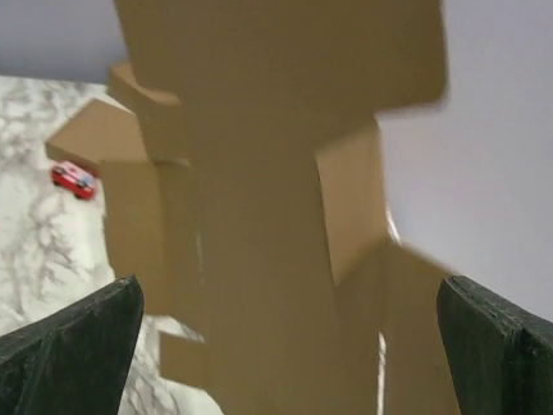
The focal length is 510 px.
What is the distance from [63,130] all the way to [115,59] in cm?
22.1

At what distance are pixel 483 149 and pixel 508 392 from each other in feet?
2.094

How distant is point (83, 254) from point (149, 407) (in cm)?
23.1

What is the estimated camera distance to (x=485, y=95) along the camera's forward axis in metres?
0.673

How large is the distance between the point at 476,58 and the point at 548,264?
1.001 ft

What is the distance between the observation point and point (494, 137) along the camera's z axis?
655 mm

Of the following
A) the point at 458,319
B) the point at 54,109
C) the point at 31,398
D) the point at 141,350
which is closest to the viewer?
the point at 31,398

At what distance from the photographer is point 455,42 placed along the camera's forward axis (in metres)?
0.739

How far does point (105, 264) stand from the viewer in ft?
2.275

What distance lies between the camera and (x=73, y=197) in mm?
753

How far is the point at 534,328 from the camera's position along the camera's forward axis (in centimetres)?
9.6

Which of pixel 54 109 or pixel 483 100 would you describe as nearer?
pixel 483 100

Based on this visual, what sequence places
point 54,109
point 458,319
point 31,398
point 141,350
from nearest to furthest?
point 31,398 → point 458,319 → point 141,350 → point 54,109

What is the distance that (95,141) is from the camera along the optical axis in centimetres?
79.2

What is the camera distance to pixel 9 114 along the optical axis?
83.1 centimetres

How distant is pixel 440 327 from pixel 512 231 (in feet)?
1.766

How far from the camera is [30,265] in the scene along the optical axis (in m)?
0.666

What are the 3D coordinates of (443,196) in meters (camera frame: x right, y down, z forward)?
(0.256, -0.017, 0.758)

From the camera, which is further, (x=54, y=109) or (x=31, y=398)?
(x=54, y=109)

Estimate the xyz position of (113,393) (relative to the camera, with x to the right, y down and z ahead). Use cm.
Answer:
(-4.1, 4.7, 12.8)

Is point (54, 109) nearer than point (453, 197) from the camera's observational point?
No

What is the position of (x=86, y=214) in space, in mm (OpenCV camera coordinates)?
(-271, 11, 739)

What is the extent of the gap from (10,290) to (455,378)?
634mm
